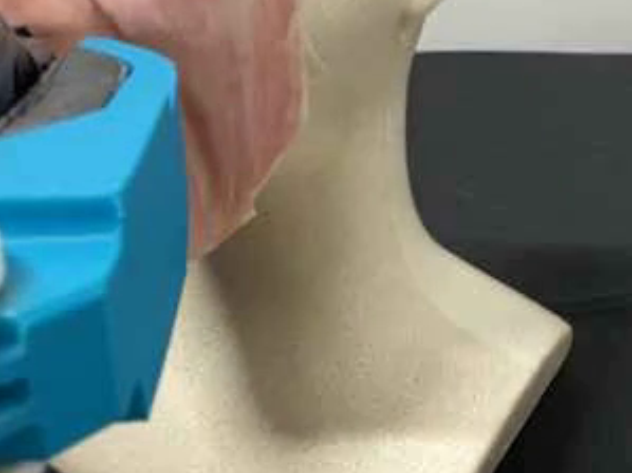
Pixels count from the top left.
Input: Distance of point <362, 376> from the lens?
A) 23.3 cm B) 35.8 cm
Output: B)
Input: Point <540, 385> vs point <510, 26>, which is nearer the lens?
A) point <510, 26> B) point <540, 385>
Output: B)
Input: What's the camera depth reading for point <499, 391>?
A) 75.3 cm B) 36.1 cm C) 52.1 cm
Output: B)
